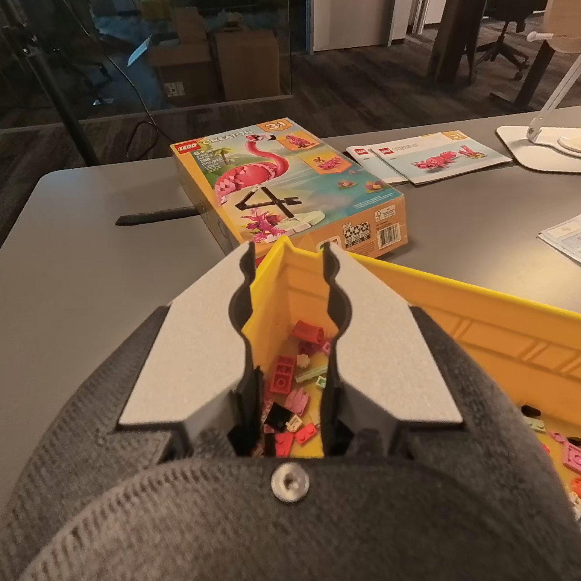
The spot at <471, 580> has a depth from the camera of 0.042 m.
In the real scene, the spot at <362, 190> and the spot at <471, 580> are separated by 0.335 m, point to point.
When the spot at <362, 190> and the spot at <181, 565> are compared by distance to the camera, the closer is the spot at <181, 565>.
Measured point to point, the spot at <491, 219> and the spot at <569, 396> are 0.255 m apart.
